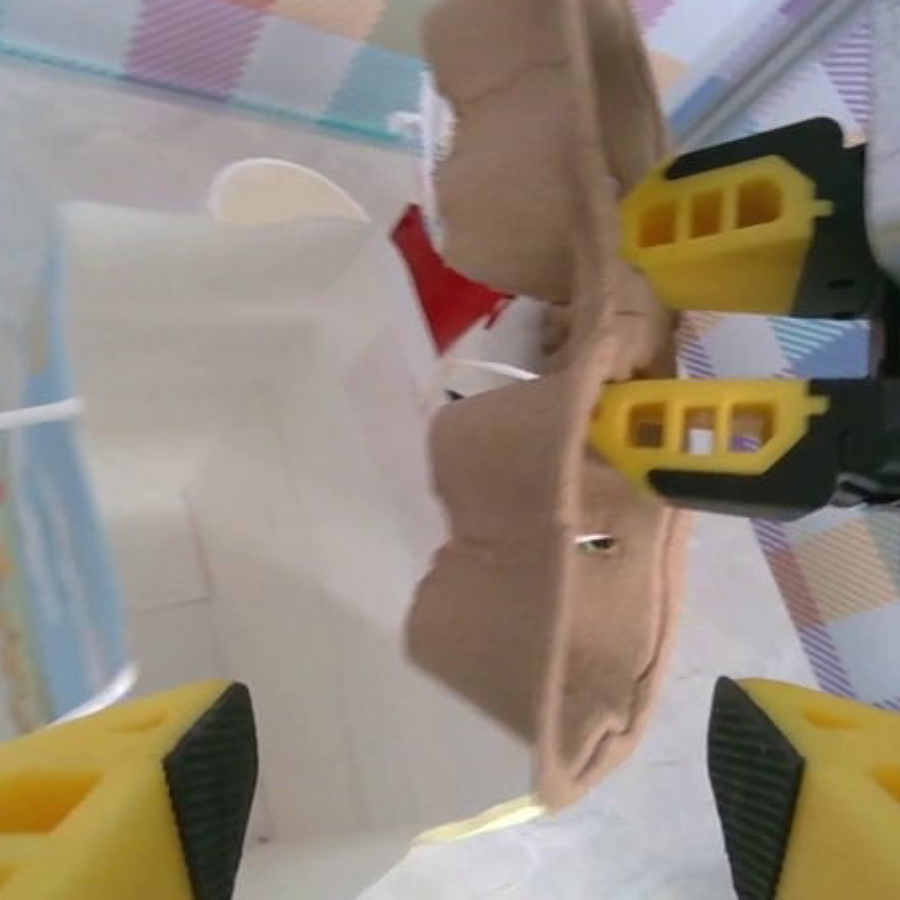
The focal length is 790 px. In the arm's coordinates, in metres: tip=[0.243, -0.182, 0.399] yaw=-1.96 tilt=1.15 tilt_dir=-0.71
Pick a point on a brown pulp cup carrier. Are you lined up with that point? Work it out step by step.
Brown pulp cup carrier: at (548, 542)
Where the gripper would land if lowered vertically: (8, 891)
Offset right in the picture ≈ 0.029 m
Offset up in the picture ≈ 0.038 m
Picture right, in the arm's axes = (cos(yaw), sin(yaw)) = (cos(-1.96), sin(-1.96)) = (-0.379, -0.925)
Picture up, in the arm's axes = (-sin(yaw), cos(yaw)) = (0.925, -0.379)
Move = offset right × picture right + offset up × picture up = 0.029 × (-0.379, -0.925) + 0.038 × (0.925, -0.379) = (0.024, -0.041) m
New position = tip + move = (0.243, -0.182) + (0.024, -0.041) = (0.267, -0.223) m
Distance to move = √(0.024² + (-0.041)²) = 0.048 m
Lined up (within 0.02 m)? 0.048 ≥ 0.02, so no
